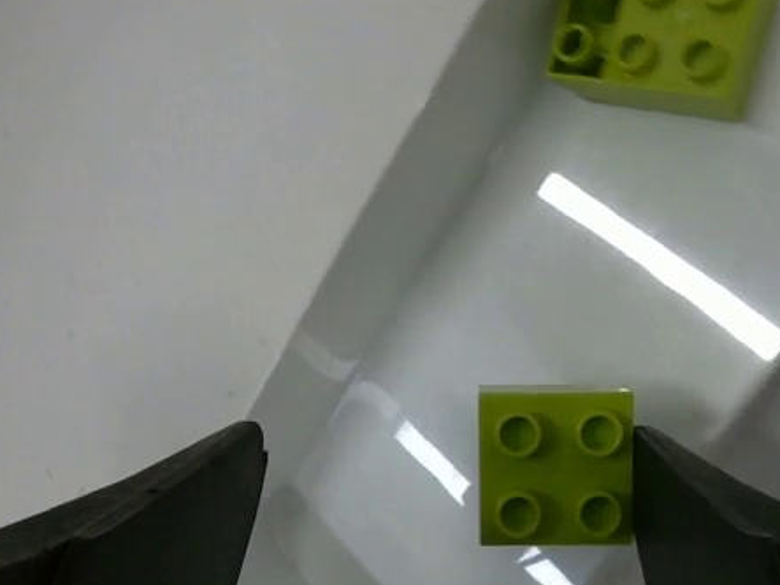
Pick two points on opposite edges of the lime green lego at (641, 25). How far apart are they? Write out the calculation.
Actual span ≈ 4.9 cm
Opposite edges: (561, 14), (763, 42)
Span in pixels = √((763 - 561)² + (42 - 14)²) = 204 px
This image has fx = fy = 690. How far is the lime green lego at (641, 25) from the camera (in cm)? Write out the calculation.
Distance = focal length · actual span / span in pixels = 690 · 4.9 / 204 = 16.6 cm
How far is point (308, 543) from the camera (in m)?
0.242
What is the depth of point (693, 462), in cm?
11.7
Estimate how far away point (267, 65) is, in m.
0.252
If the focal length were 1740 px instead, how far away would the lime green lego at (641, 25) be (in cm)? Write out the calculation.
Distance = focal length · actual span / span in pixels = 1740 · 4.9 / 204 = 41.8 cm
